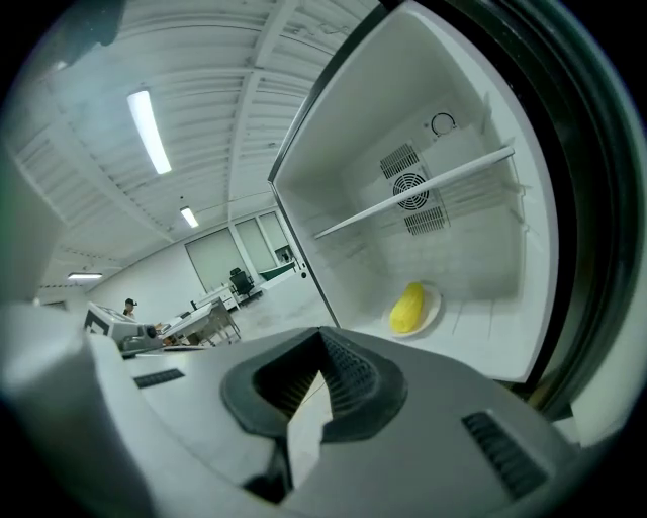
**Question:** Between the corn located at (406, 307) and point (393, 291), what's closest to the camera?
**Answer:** corn located at (406, 307)

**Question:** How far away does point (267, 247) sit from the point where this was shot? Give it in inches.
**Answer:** 171.8

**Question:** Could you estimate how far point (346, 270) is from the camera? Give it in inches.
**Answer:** 15.6

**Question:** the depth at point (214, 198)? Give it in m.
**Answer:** 3.062

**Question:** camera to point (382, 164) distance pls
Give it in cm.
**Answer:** 31.8

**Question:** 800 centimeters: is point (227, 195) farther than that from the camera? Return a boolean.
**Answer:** False

